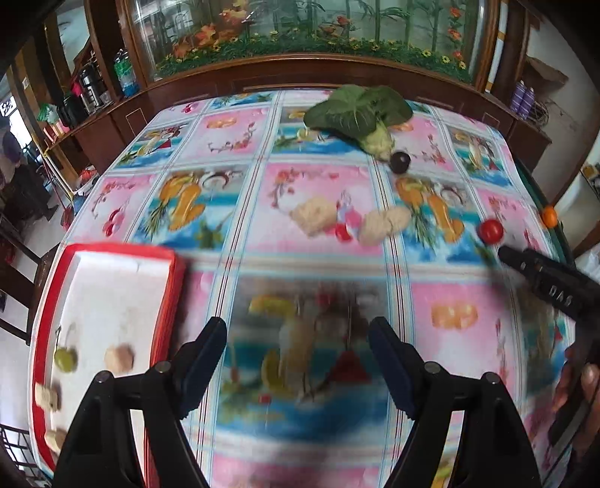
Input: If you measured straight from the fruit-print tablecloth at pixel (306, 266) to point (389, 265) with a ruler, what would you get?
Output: 7.1 centimetres
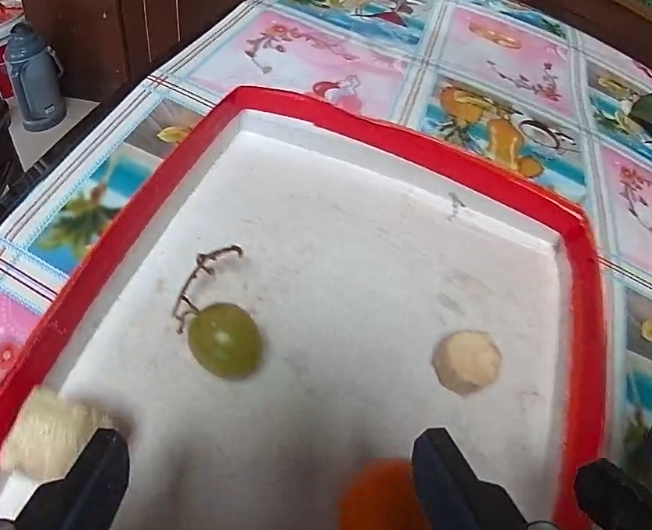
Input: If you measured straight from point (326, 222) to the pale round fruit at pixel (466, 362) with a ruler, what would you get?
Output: 9.3 centimetres
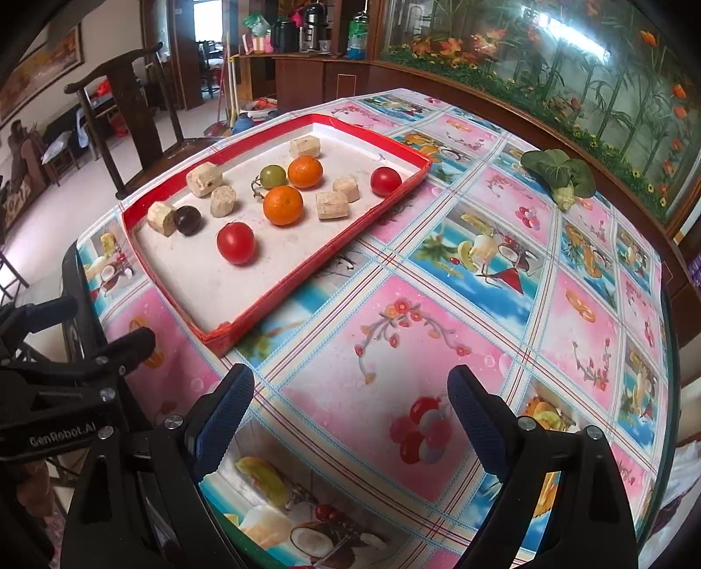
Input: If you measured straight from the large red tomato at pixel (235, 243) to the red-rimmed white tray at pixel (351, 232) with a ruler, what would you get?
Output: 8.7 centimetres
